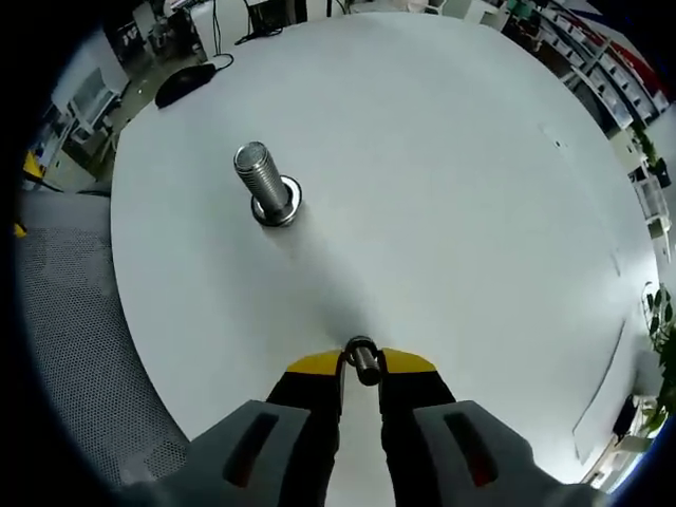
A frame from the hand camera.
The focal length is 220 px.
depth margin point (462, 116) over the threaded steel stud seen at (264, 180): 3.1 in.
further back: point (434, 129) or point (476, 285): Point (434, 129).
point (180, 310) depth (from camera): 5.3 in.
